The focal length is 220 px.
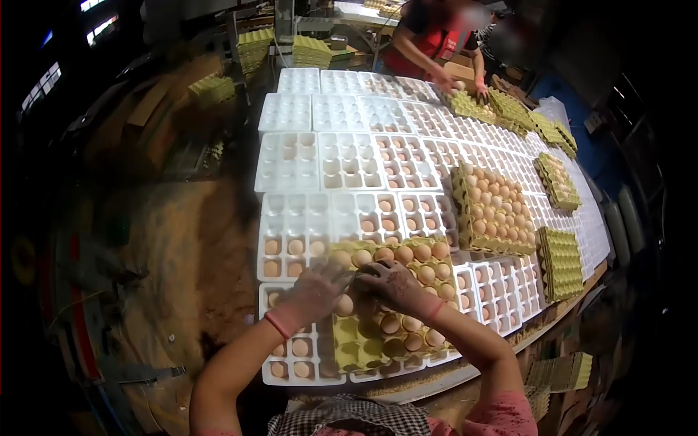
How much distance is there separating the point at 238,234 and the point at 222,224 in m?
0.158

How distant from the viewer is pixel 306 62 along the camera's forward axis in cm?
104.0

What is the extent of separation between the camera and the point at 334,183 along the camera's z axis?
638 mm

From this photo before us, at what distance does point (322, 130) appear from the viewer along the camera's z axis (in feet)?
2.399

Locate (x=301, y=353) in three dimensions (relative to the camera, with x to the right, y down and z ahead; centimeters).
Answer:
(-8.6, 31.4, 42.9)

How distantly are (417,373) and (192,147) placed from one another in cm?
209.3

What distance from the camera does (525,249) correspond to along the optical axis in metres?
0.511

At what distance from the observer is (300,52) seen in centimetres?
95.1

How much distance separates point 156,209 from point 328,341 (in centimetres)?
188.5

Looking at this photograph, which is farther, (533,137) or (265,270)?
(533,137)

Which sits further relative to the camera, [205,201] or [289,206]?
[205,201]

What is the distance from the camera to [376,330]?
42.1 centimetres

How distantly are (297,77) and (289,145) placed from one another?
468mm

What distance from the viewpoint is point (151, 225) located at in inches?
53.54

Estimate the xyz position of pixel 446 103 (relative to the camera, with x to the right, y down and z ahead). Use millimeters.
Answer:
(531, -554, 916)

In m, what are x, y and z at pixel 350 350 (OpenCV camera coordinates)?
(0.022, 0.278, 0.396)

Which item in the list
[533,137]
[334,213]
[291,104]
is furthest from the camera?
[533,137]

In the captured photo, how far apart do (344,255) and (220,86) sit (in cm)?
157.2

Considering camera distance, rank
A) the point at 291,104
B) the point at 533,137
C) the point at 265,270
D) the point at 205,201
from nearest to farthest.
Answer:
the point at 265,270 < the point at 291,104 < the point at 533,137 < the point at 205,201

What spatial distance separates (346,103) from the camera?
81.9 cm

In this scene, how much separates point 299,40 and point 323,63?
0.695ft

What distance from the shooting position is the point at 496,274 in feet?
1.806
